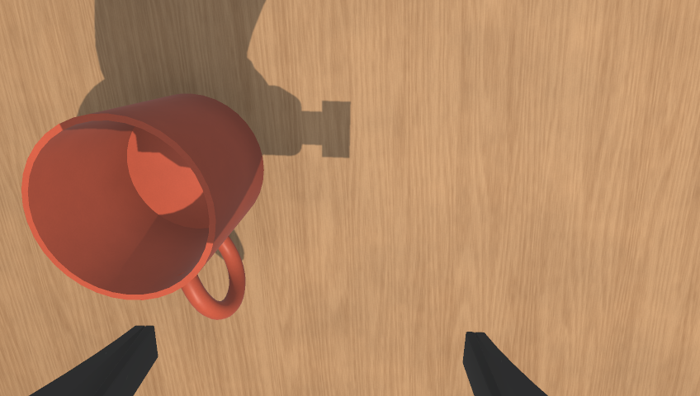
Work out where to send the fingers, relative to themselves, to reach the spot at pixel 449,153. A rough figure will do. Reply in plain English. To get to the spot at pixel 449,153: 3 in right, 1 in up and 7 in forward.
Compute the distance along the gripper's forward axis from the finger tips to the mug at pixel 145,198. A rough figure will do. Tell me briefly. 7 in forward.
Left/right offset of the mug at pixel 145,198 with respect to the end effector? A rough figure will do. Tell me briefly. For the mug at pixel 145,198: 5 in left.
Check the distance from my fingertips to the spot at pixel 626,220. A rough figure will do. Answer in a sentence. The gap is 10 in.
Tell me the gap between the fingertips and the spot at pixel 322,178. A rough figure will do. Tell me briefly. 7 in away.
